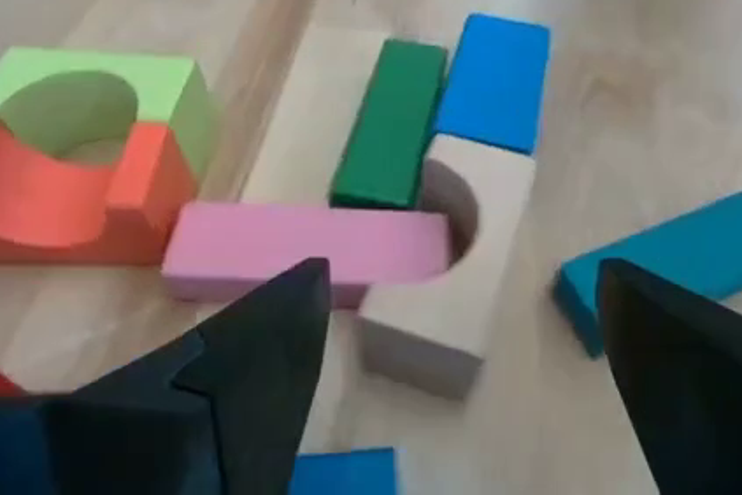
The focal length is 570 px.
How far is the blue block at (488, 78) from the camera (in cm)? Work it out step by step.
Physical size ≈ 2.9 cm
Edges: (452, 69), (542, 92)
Size in the image = √((542 − 452)² + (92 − 69)²) = 93 px
Distance = focal length × physical size / size in the image = 570 × 2.9 / 93 = 17.8 cm
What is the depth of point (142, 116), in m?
0.161
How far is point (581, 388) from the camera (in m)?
0.146
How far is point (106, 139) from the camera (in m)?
0.189
